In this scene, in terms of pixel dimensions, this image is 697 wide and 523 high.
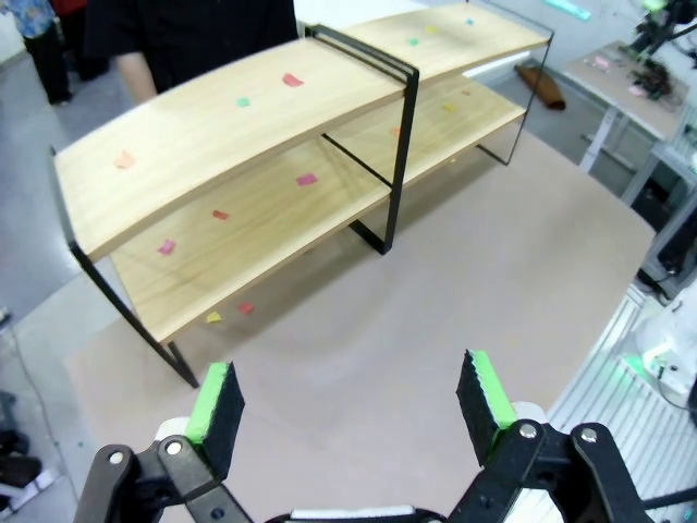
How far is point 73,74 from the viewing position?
2682 mm

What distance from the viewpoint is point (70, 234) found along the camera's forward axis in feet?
0.94

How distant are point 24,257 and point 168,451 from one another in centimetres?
232.1

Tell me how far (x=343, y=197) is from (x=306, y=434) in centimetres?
35.0

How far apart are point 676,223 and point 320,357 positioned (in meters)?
1.86

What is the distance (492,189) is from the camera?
32.53 inches

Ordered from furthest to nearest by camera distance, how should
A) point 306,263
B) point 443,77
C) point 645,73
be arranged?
1. point 645,73
2. point 306,263
3. point 443,77

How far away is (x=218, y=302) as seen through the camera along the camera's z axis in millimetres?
473

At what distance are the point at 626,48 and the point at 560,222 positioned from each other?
221.4cm

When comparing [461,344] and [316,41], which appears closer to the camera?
[316,41]

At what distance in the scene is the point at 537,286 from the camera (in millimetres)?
686

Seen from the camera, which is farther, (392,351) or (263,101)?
(392,351)

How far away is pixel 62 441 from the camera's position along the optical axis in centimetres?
117.9

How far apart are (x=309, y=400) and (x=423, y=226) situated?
1.296ft

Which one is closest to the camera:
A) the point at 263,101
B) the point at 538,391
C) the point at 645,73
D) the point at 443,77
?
the point at 263,101

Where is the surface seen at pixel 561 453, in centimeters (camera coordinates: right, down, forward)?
(5.6, 4.9, 8.6)

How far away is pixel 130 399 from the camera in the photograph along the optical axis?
0.55 metres

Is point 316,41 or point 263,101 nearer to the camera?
point 263,101

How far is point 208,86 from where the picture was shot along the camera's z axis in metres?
0.43

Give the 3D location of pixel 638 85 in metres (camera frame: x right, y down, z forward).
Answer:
(1.527, -0.955, 1.512)

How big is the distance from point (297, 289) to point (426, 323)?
225mm

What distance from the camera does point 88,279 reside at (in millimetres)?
1596

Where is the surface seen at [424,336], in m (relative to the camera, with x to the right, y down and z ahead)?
(0.123, 0.112, 0.629)
